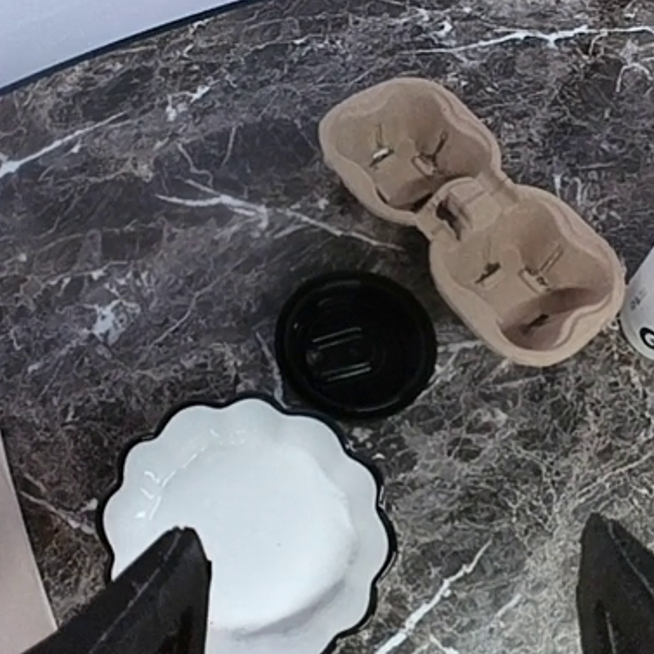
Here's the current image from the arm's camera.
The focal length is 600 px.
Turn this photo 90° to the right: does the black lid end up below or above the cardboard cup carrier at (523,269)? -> Above
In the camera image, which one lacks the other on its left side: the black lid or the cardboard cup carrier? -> The black lid
